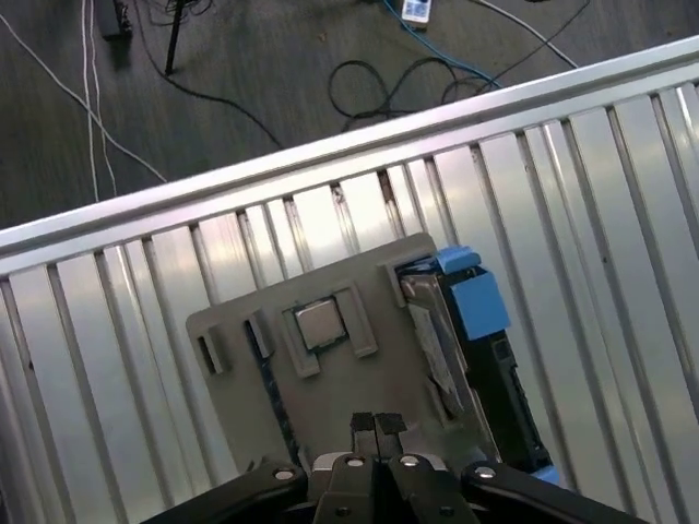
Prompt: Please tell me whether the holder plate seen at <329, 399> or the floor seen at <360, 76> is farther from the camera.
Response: floor

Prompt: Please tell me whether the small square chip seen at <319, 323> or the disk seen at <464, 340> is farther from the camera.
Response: small square chip

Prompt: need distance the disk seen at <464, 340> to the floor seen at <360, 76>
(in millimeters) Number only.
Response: 1170

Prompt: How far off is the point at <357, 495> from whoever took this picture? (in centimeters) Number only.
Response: 9.8

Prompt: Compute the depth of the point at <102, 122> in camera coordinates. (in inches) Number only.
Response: 47.4

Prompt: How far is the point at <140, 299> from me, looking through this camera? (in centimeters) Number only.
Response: 35.1

